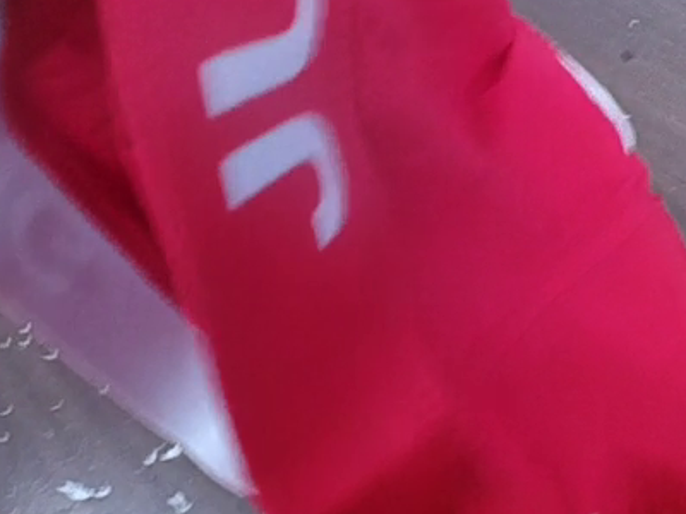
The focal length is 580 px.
**If I'm looking through this camera, how far away is point (671,91) (centimetres)? No need to be exact. Answer in JSON.**
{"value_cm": 21}

**Depth reading at point (674,372) (centimetres)? No need to be exact. Answer in JSON.**
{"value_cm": 14}

**From the camera's point of view, which is nearer: point (613,23) or point (616,379)? Answer in JSON.**
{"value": "point (616,379)"}

**Figure out whether point (0,463) or point (650,341) is nearer the camera. Answer in JSON.**
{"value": "point (650,341)"}

**Is point (100,470) at less than 30cm from the camera? Answer in JSON.**
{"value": true}

**I'm wondering how far point (671,91) is from point (0,463). Report lengths in centimetres. No need to be exact. Answer in JSON.**
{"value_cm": 29}

